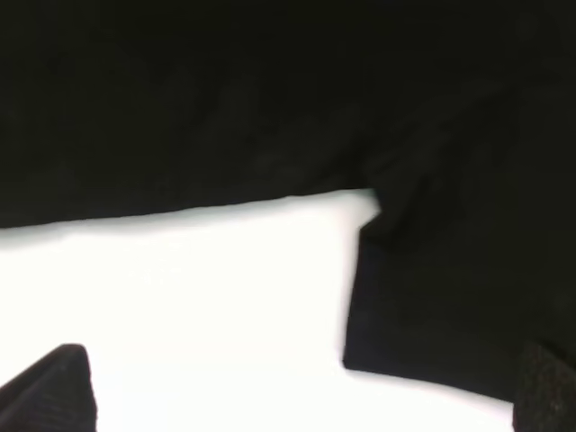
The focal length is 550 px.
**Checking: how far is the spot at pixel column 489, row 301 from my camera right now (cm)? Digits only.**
21.6

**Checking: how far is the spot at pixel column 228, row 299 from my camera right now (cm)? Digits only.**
20.6

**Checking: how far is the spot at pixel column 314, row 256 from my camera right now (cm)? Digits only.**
20.2

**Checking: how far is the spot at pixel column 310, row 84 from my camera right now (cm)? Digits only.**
18.4

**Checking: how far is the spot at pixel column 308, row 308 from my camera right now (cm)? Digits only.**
21.0

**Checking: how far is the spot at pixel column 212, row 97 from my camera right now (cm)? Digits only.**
18.6

